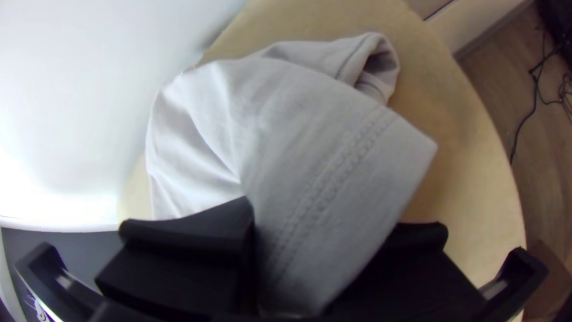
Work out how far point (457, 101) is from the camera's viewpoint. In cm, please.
8.2 cm
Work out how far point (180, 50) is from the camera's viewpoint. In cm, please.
24.8 cm
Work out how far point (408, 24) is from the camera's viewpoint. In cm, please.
9.2 cm
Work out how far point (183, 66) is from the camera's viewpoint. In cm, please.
27.7 cm
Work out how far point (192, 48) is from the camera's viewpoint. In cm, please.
25.5 cm
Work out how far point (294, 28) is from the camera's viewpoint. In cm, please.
14.3 cm
